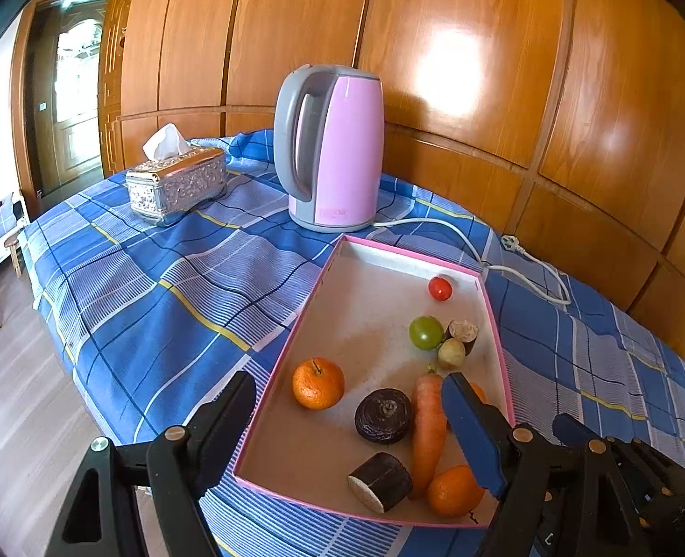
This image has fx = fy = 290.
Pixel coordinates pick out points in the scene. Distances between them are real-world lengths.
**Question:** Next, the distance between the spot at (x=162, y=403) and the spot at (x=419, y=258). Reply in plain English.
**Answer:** Straight-line distance, the spot at (x=162, y=403) to the spot at (x=419, y=258): 12.6 in.

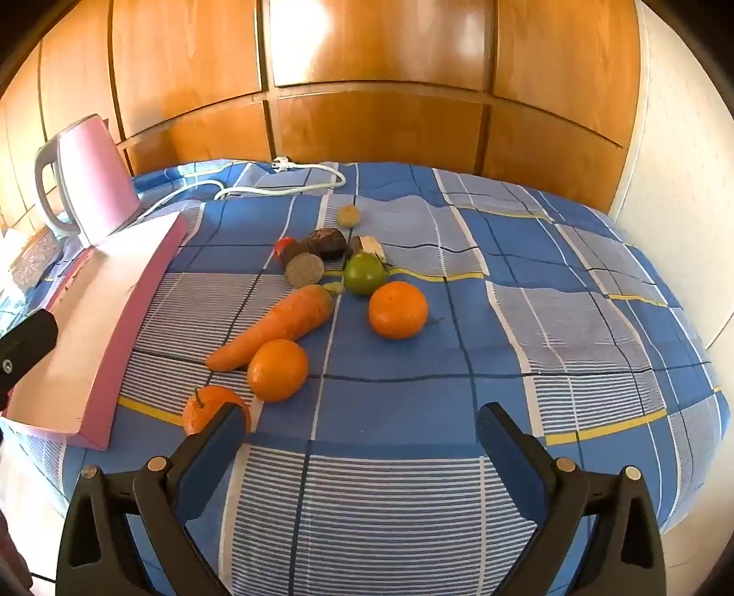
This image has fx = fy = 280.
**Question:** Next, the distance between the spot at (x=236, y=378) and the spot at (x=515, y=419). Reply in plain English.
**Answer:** Straight-line distance, the spot at (x=236, y=378) to the spot at (x=515, y=419): 7.1 in.

